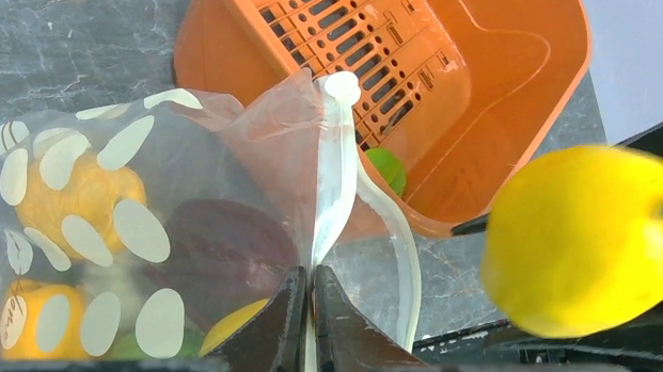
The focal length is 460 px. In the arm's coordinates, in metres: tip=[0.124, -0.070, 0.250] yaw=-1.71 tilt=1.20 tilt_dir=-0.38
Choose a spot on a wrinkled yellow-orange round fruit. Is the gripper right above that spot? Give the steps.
Wrinkled yellow-orange round fruit: pixel (599, 231)
Where the gripper would land: (148, 312)
Error right in the picture ≈ 0.062 m
Error up in the picture ≈ 0.011 m
Picture right, in the arm's axes = (cos(yaw), sin(yaw)) = (cos(-1.71), sin(-1.71)) = (-0.139, -0.990)
Picture up, in the arm's axes = (-sin(yaw), cos(yaw)) = (0.990, -0.139)
Move = error right * picture right + error up * picture up = 0.062 * (-0.139, -0.990) + 0.011 * (0.990, -0.139) = (0.002, -0.063) m
New position = tip + move = (0.124, -0.070) + (0.002, -0.063) = (0.126, -0.133) m
Distance to move = sqrt(0.002^2 + (-0.063)^2) = 0.063 m
Lined up (within 0.02 m)? 0.063 >= 0.02, so no
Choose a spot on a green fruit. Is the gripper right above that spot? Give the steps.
Green fruit: pixel (392, 165)
Where the gripper would land: (148, 312)
Error right in the picture ≈ 0.200 m
Error up in the picture ≈ 0.138 m
Picture right, in the arm's axes = (cos(yaw), sin(yaw)) = (cos(-1.71), sin(-1.71)) = (-0.139, -0.990)
Picture up, in the arm's axes = (-sin(yaw), cos(yaw)) = (0.990, -0.139)
Move = error right * picture right + error up * picture up = 0.200 * (-0.139, -0.990) + 0.138 * (0.990, -0.139) = (0.109, -0.217) m
New position = tip + move = (0.124, -0.070) + (0.109, -0.217) = (0.233, -0.287) m
Distance to move = sqrt(0.109^2 + (-0.217)^2) = 0.243 m
Lined up (within 0.02 m)? 0.243 >= 0.02, so no
